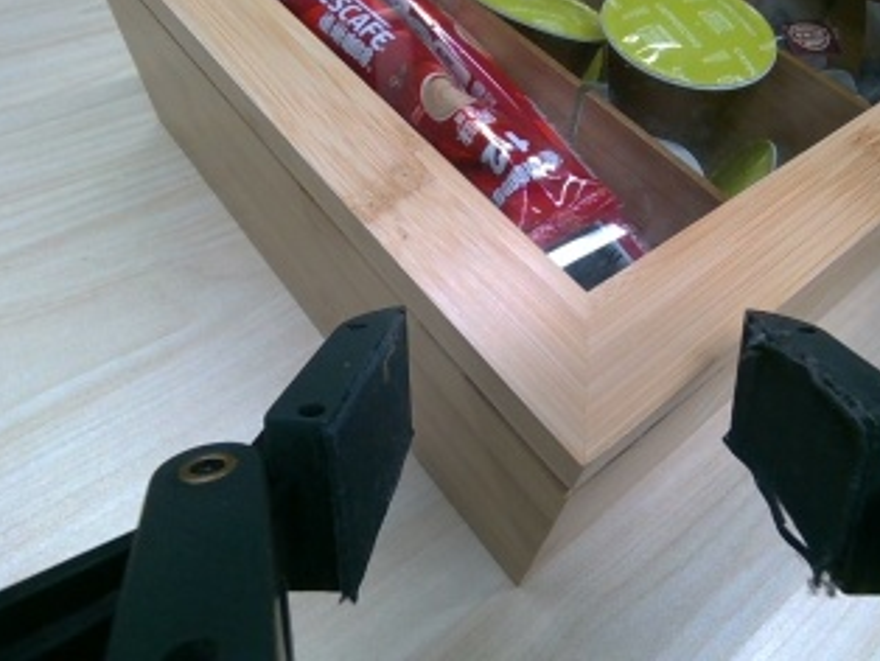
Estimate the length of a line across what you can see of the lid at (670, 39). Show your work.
True size ~ 5.0 cm
Endpoints: (609, 39), (774, 39)
Size in pixels = 774 - 609 = 165 px
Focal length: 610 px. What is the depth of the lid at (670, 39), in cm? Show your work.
Distance from the camera = focal length * true size / size in pixels = 610 * 5.0 / 165 = 18.5 cm
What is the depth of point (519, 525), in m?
0.136
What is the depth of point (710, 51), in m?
0.173
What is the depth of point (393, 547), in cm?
16.6
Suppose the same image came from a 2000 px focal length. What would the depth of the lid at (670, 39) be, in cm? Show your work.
Distance from the camera = focal length * true size / size in pixels = 2000 * 5.0 / 165 = 60.6 cm
